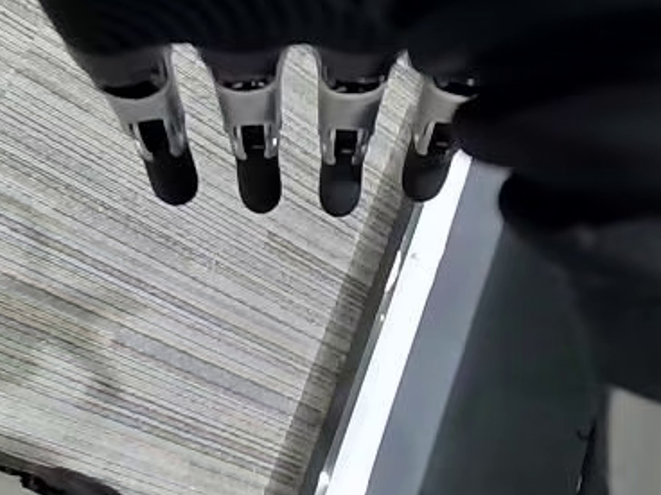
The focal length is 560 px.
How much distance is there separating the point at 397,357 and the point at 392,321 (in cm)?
3.7

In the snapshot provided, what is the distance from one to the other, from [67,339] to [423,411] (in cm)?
37.0

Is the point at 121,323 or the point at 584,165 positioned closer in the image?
the point at 584,165

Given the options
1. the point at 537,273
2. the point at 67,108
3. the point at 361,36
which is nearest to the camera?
the point at 361,36

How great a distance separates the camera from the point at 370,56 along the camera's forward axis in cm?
10.7

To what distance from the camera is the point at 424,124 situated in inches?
5.72

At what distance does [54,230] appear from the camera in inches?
22.85

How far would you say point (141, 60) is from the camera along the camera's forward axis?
0.378 ft

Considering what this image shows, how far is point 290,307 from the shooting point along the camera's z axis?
0.680m

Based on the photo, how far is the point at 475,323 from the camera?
61.6 centimetres

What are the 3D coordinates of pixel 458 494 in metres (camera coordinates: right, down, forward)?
(0.138, 0.264, 0.572)

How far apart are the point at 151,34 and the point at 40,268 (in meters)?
0.546

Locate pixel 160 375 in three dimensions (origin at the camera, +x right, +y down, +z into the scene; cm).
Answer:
(-18.3, 13.9, 59.7)

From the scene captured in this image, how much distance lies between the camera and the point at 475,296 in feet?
2.039

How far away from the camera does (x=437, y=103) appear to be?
12.9 cm

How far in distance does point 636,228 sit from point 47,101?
65.2 cm

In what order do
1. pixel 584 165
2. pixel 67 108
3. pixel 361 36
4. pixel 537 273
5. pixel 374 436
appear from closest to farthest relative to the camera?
pixel 584 165 < pixel 361 36 < pixel 374 436 < pixel 67 108 < pixel 537 273

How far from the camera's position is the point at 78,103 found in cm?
61.5

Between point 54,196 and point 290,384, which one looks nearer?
point 54,196

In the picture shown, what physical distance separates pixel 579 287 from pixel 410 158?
0.366 feet

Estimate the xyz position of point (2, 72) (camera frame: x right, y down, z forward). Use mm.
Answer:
(-322, -169, 590)

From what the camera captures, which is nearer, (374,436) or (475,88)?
(475,88)

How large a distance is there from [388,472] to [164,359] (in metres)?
0.268
